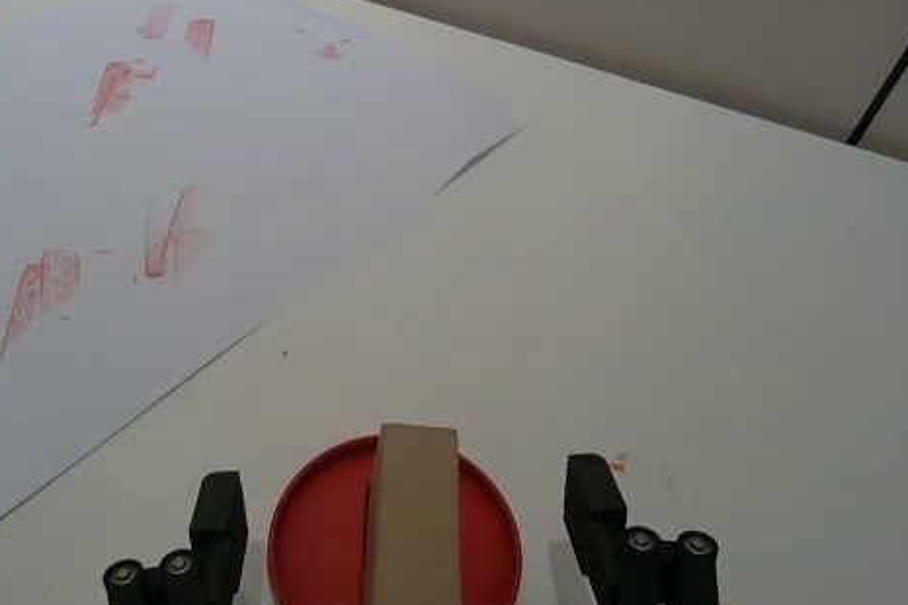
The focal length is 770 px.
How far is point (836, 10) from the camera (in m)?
0.345
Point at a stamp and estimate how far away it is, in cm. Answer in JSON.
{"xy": [416, 529], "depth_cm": 16.6}
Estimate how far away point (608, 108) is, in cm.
36.1
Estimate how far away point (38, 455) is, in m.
0.212
